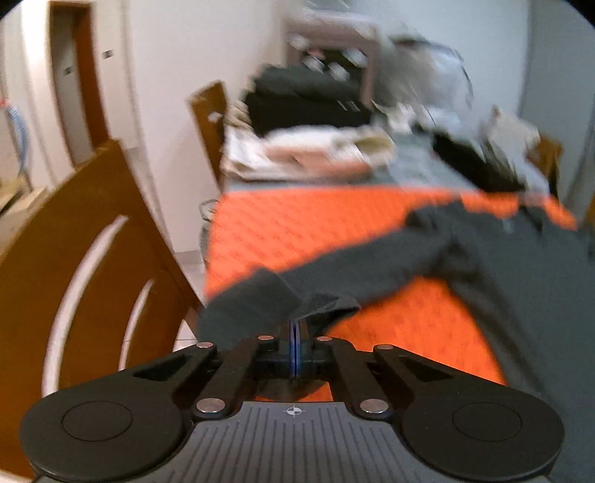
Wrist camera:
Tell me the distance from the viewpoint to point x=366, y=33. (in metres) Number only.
0.609
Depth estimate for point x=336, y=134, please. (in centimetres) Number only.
41.8
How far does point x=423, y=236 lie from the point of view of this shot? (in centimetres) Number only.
31.3
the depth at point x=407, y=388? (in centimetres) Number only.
6.7
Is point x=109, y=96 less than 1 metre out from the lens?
no
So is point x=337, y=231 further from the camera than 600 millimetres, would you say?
no
